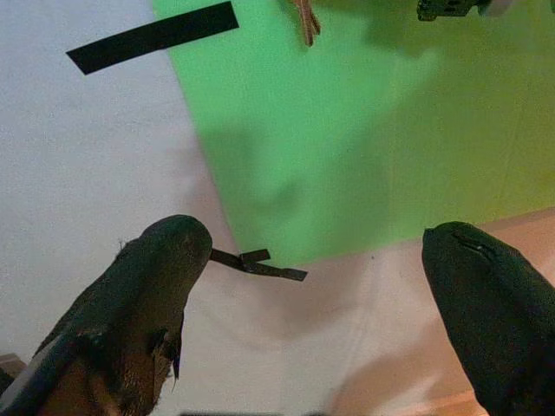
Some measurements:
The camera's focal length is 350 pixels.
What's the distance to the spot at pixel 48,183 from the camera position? 11.0 inches
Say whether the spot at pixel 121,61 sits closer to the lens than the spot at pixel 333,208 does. Yes
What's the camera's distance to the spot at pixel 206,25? 8.9 inches
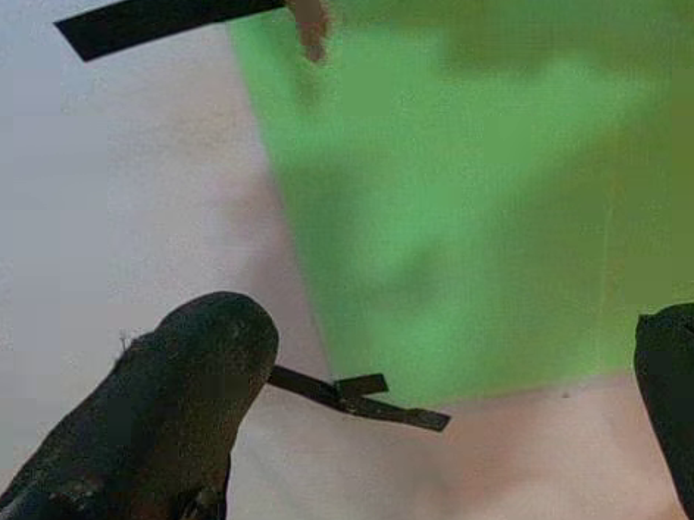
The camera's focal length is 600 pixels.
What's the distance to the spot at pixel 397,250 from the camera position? 11.7 inches
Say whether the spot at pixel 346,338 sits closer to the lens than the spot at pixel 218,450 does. No
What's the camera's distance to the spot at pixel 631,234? 11.6 inches
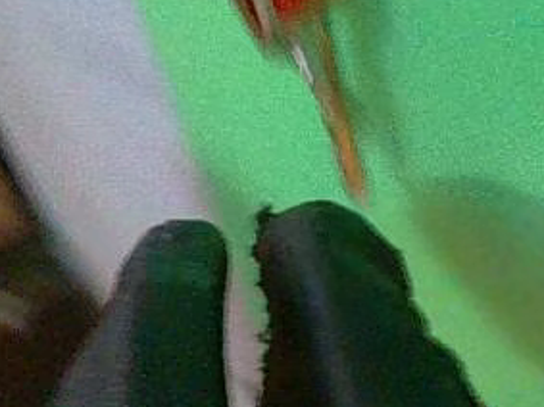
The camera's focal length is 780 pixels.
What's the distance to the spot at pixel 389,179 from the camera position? 4.7 inches
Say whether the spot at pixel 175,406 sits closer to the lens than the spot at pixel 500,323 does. Yes
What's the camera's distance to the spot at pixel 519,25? 3.3 inches
